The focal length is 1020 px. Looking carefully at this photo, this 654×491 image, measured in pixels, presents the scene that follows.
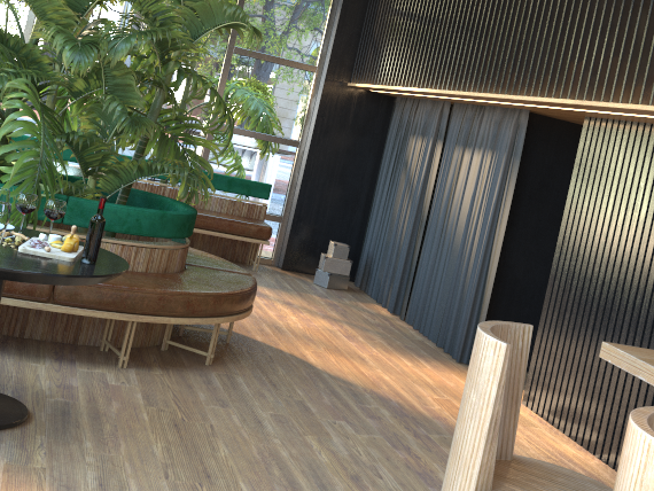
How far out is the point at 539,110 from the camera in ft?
24.3

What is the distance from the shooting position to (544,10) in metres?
6.62

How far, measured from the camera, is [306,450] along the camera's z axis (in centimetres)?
519

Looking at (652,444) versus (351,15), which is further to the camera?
(351,15)

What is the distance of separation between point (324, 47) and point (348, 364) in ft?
14.8

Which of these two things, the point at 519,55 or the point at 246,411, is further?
the point at 519,55

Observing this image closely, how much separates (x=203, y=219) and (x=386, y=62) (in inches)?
91.6

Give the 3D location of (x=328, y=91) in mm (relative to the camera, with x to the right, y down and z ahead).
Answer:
(13, -1609, 10581)

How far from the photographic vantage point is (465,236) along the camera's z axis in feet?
27.4

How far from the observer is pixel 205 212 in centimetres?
1018

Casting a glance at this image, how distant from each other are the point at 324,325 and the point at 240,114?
313 cm

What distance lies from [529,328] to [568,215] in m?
3.92

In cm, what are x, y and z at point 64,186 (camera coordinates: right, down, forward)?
(-159, -37, 636)

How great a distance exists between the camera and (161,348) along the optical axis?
21.5ft

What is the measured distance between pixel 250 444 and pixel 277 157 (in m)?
5.99

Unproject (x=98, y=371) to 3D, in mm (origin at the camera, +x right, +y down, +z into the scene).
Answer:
(-1233, 667, 5790)

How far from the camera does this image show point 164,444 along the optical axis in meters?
4.86

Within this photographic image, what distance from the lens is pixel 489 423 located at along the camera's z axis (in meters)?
2.76

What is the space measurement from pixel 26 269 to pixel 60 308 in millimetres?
1464

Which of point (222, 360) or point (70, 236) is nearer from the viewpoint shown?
point (70, 236)

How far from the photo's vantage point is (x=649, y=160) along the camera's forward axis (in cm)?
607

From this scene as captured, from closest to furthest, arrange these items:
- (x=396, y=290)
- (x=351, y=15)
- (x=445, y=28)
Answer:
1. (x=445, y=28)
2. (x=396, y=290)
3. (x=351, y=15)

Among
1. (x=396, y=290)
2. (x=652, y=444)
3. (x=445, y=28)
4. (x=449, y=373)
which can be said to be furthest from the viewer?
(x=396, y=290)
